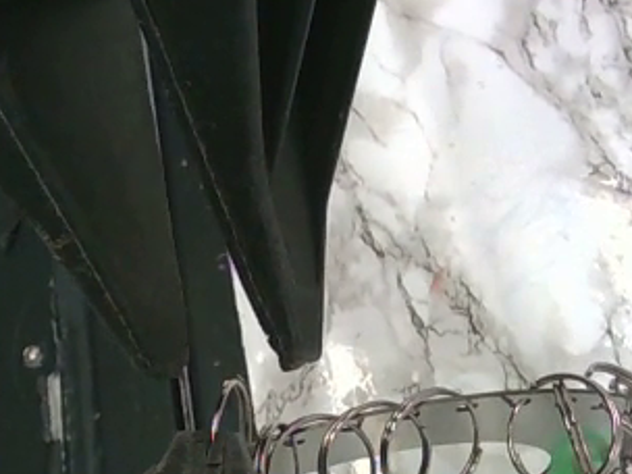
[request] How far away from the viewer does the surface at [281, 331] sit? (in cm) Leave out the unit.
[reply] 14
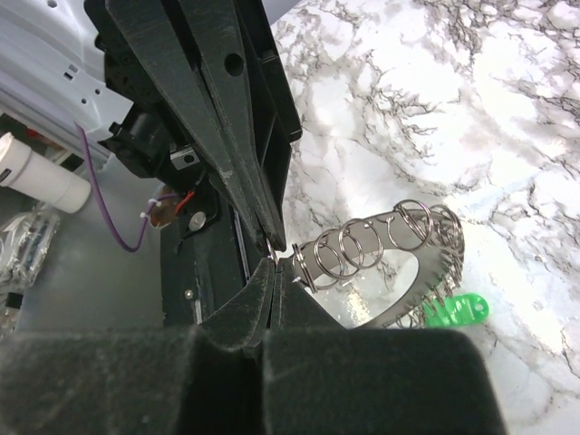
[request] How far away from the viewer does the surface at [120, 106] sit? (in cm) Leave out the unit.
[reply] 41
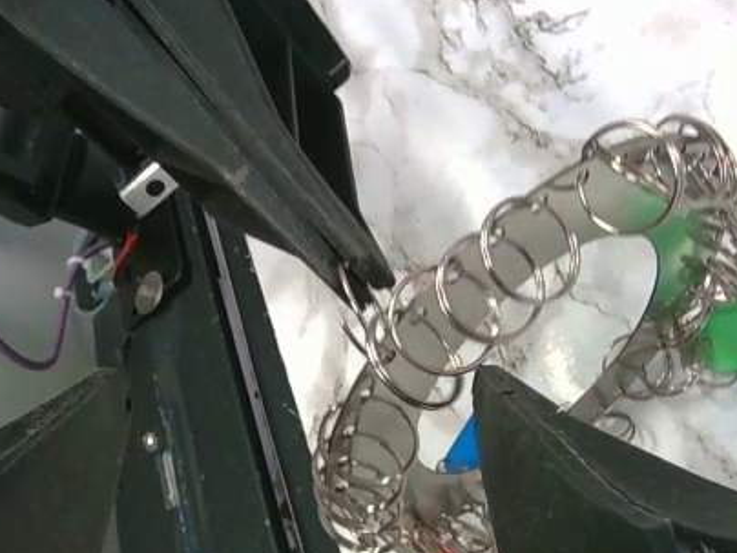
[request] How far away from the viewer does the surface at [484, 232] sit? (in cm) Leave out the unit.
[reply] 15
